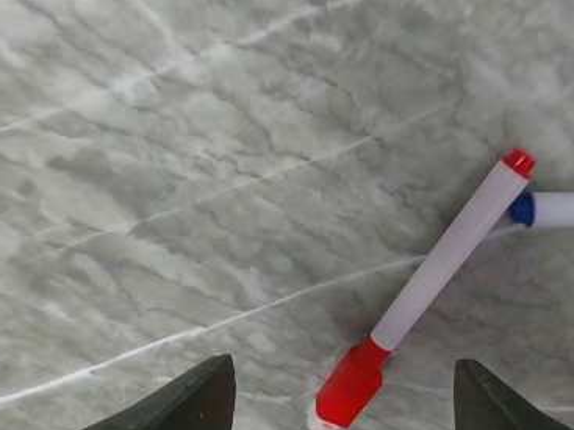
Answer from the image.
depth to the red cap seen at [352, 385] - 19.7 centimeters
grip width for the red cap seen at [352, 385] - 1.5 centimeters
